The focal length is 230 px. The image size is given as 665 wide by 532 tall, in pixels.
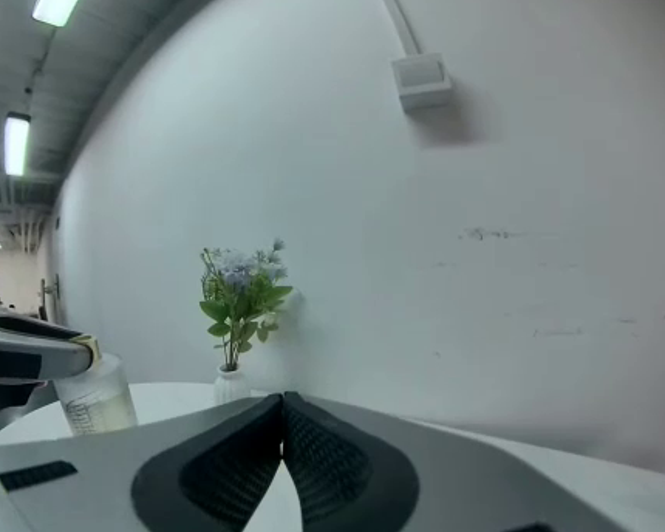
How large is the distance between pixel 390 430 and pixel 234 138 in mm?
616

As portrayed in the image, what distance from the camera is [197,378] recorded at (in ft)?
1.843

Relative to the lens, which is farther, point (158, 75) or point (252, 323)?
point (158, 75)

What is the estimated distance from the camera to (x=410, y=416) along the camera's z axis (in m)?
0.356

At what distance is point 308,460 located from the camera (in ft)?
0.261

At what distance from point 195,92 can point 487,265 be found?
0.879m

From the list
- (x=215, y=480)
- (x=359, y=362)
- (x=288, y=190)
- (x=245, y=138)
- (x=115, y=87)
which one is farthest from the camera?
(x=115, y=87)

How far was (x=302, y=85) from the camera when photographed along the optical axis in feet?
1.394

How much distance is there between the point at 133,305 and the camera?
717mm

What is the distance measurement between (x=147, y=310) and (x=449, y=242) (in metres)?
0.917

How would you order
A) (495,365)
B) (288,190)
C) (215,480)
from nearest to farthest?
1. (215,480)
2. (495,365)
3. (288,190)

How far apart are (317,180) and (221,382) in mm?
377

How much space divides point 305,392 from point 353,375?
0.113 meters

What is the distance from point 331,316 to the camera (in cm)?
41.4

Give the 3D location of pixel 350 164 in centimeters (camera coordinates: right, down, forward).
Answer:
(3.4, -17.6, 39.7)

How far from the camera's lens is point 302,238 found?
17.05 inches

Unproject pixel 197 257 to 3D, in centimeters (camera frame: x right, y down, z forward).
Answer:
(-35.4, -2.5, 54.9)

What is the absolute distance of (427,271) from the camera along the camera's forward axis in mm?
356

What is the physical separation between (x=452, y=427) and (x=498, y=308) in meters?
0.205

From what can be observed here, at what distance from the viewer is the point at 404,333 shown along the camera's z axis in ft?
1.206

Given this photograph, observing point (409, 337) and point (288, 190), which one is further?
point (288, 190)

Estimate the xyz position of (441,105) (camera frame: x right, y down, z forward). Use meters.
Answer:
(0.186, -0.259, 0.337)

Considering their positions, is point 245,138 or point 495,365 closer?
point 495,365
